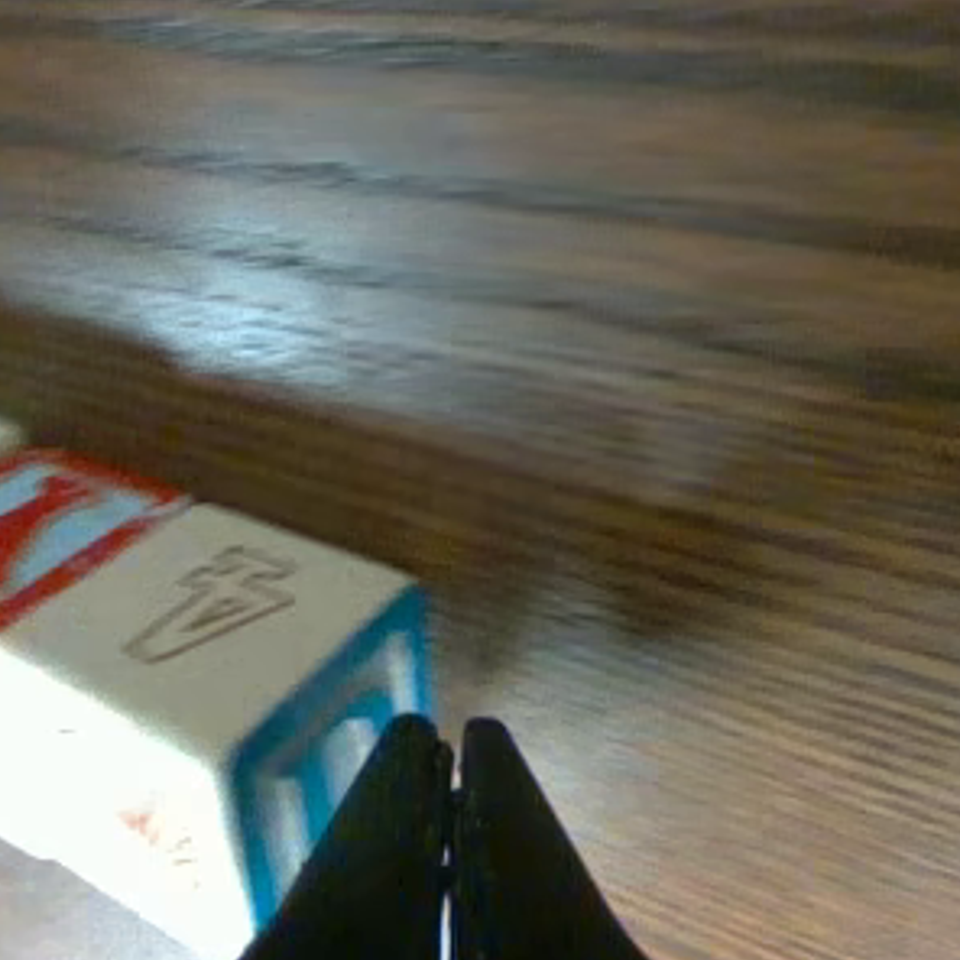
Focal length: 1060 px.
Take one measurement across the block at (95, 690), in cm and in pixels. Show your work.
Real size ≈ 4.1 cm
Endpoints: (7, 839), (205, 507)
Size in pixels = √((205 - 7)² + (839 - 507)²) = 387 px
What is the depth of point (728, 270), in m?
0.077
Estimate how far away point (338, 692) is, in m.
0.098
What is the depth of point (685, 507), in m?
0.087
